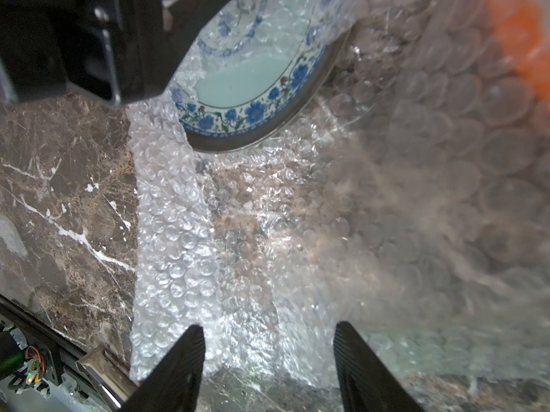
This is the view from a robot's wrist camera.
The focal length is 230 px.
**Question:** The pale plate at (243, 89) is the target. How far do I shift sideways and vertically to align?
**Answer:** Left by 1.5 cm; up by 8.4 cm

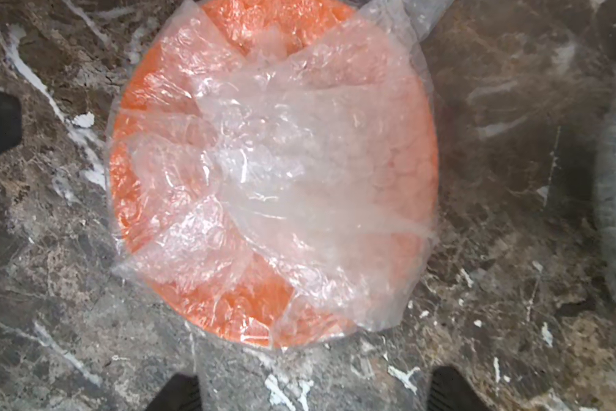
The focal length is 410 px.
**Question:** The orange dinner plate at (275, 5) is the target. How far do I shift sideways and vertically to align?
**Answer:** Left by 1.9 cm; up by 6.2 cm

